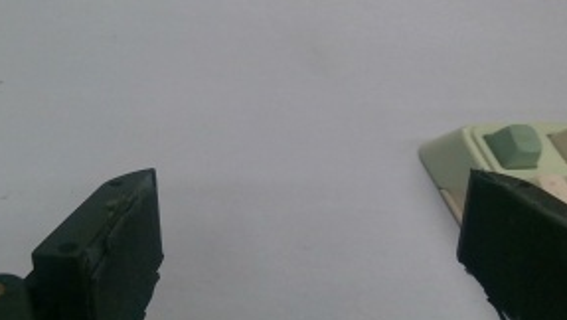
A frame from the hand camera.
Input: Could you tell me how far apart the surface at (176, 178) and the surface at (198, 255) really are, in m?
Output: around 0.039 m
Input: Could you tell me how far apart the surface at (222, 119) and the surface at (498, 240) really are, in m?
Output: around 0.152 m
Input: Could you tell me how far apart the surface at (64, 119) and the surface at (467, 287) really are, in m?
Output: around 0.192 m
